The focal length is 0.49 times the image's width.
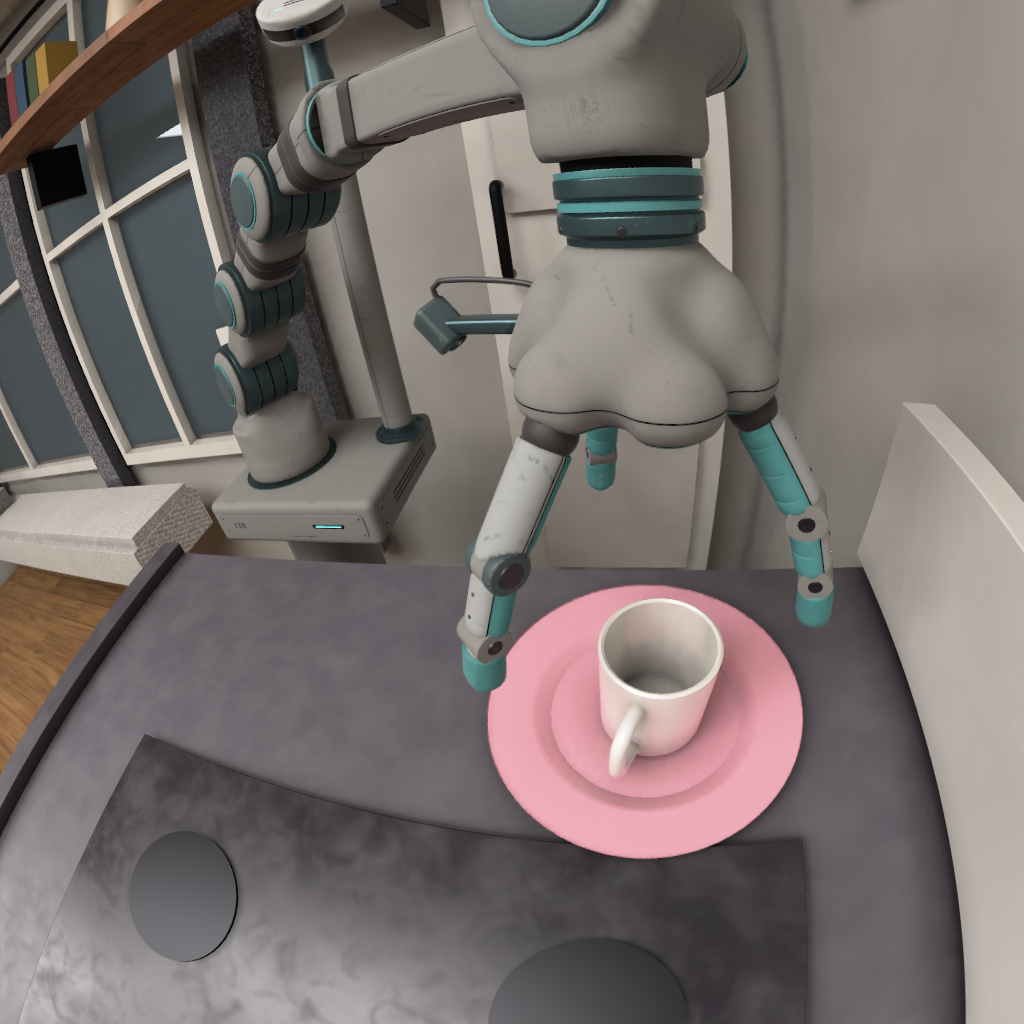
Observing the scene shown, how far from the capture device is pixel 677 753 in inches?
13.47

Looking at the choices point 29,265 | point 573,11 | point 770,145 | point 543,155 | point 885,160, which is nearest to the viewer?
point 573,11

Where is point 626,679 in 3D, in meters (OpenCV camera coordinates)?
(0.096, 0.141, 0.399)

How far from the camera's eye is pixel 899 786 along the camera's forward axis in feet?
0.886

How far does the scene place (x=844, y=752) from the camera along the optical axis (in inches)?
12.18

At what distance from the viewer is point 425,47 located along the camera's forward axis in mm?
209

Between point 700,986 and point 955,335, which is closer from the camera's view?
point 700,986

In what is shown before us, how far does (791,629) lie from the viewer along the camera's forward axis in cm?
41.8

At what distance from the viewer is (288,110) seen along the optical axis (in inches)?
33.02

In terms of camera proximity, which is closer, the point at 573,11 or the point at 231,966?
the point at 573,11

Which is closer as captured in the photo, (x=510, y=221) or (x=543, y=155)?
(x=543, y=155)

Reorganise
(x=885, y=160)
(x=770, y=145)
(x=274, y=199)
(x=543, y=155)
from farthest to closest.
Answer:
(x=770, y=145) → (x=885, y=160) → (x=274, y=199) → (x=543, y=155)

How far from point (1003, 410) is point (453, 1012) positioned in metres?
0.661

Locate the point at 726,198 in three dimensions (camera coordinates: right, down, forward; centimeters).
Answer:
(40.5, -59.3, 75.9)

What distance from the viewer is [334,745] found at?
0.390m

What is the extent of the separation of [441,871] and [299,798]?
0.135 metres

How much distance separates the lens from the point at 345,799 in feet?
1.138

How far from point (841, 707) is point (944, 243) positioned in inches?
19.89

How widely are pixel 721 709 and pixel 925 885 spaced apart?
0.236 m

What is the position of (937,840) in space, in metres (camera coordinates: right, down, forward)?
(0.324, 0.250, 0.223)

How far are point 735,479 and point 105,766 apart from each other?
56.56 inches

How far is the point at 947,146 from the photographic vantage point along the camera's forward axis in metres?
0.283

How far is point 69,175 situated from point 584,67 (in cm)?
169.5
